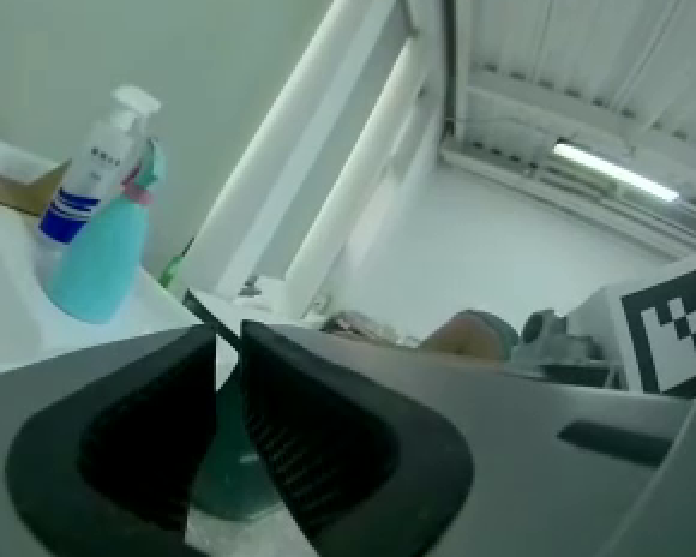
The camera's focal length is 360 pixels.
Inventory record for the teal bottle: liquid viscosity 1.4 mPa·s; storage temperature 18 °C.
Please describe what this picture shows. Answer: The picture shows a tilted view past dark gripper fingers of a room with two bottles on a white surface at the left, a lit ceiling light, and a black-and-white patterned marker at the right.
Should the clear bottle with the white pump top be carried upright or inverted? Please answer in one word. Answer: Upright
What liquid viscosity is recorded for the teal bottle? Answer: 1.4 mPa·s
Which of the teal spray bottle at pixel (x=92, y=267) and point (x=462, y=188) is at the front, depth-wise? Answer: teal spray bottle at pixel (x=92, y=267)
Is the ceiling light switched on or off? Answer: The ceiling light is switched on.
